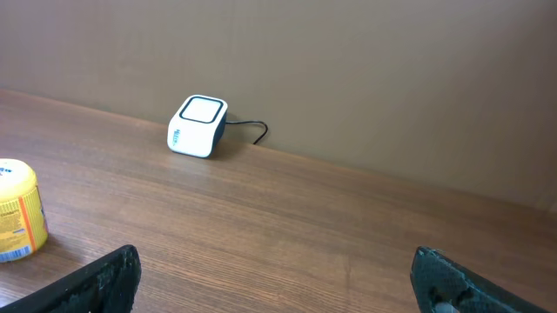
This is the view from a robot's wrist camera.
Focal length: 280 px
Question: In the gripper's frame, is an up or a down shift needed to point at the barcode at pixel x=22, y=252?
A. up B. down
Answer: B

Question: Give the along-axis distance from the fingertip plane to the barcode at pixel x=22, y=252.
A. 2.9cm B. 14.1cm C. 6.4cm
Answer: B

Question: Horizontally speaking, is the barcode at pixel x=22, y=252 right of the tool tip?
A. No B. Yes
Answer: A

